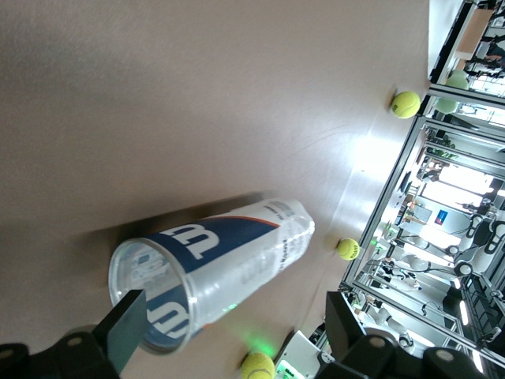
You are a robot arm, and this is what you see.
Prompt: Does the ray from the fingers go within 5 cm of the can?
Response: Yep

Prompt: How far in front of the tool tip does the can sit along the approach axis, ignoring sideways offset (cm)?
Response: 2.7 cm

